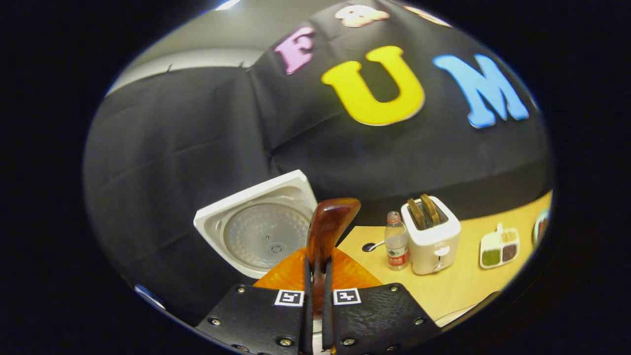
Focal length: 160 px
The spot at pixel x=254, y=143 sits 32.5 inches from the camera.
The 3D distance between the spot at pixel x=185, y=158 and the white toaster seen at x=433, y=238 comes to 40.8 inches.
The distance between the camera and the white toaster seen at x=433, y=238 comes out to 9.6 inches.
